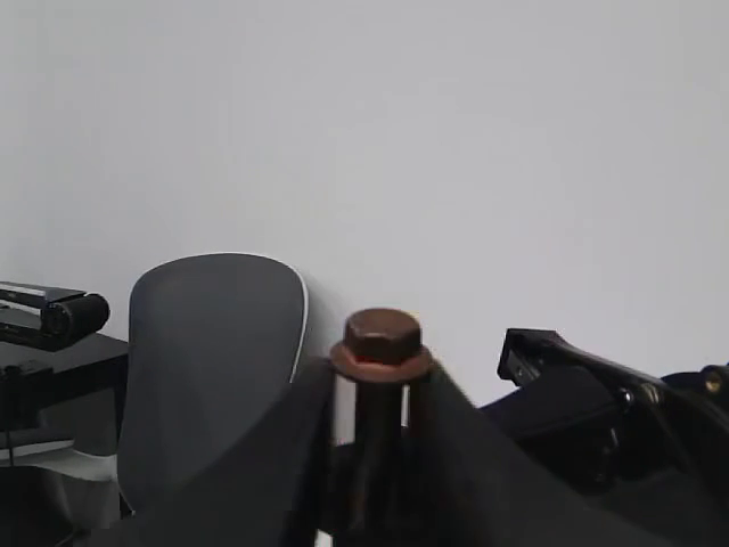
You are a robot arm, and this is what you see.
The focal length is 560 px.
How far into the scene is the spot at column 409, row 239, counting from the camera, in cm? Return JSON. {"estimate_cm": 84.2}
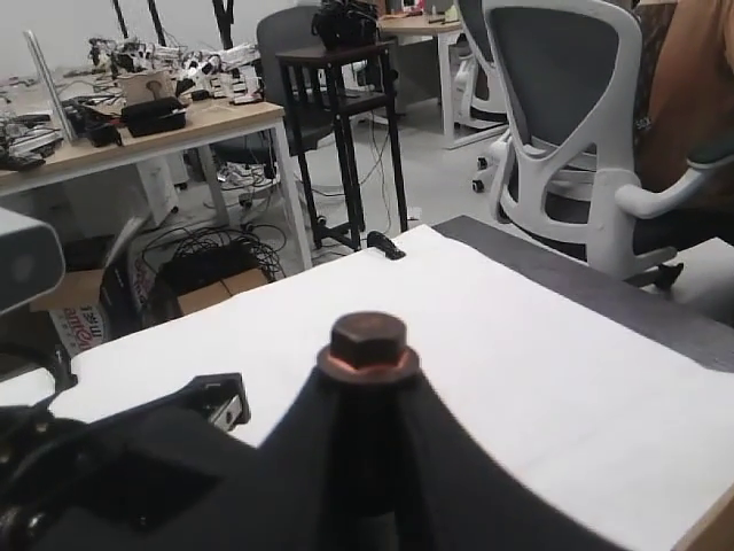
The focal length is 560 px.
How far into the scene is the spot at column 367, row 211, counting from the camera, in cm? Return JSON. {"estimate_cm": 271.2}
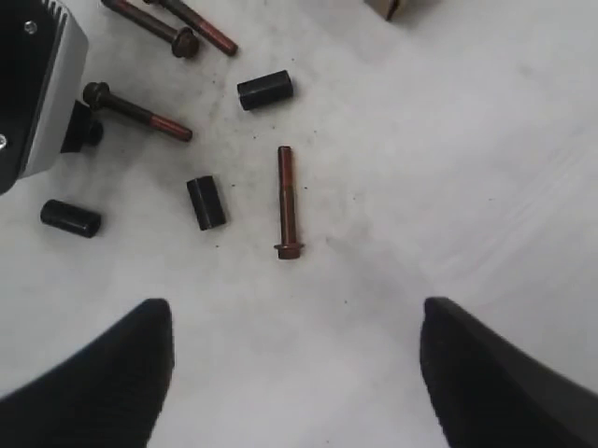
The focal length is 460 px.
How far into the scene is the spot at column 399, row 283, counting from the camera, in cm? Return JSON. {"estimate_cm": 30.2}
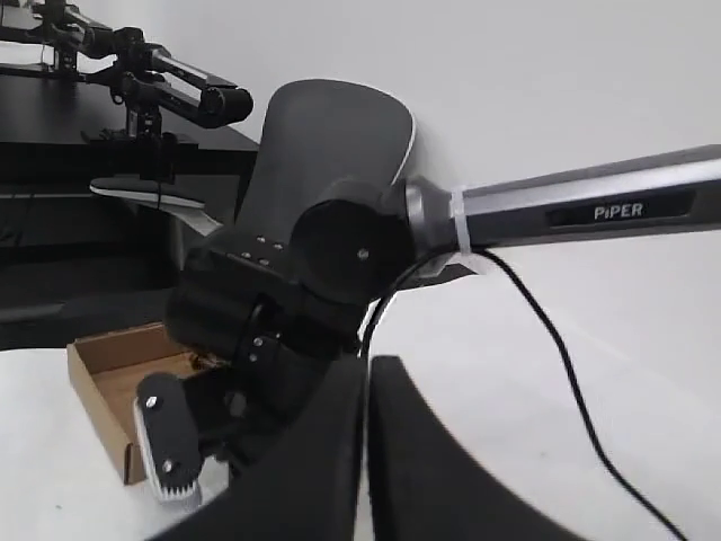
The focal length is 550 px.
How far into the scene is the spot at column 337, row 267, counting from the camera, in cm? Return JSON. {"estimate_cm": 29.3}
